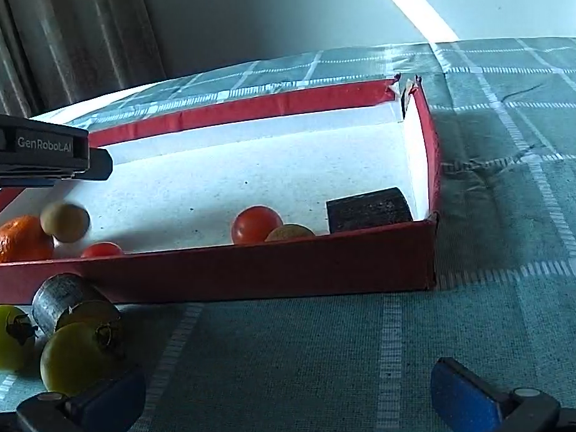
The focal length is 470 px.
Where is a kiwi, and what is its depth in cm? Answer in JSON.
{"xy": [64, 222], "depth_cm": 26.7}
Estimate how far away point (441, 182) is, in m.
0.262
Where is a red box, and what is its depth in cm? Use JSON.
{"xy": [194, 271], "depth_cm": 20.3}
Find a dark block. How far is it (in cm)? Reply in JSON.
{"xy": [369, 210], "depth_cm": 19.3}
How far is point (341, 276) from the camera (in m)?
0.194
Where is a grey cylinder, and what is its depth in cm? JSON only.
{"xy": [59, 299], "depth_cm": 19.0}
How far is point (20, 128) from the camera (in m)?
0.158
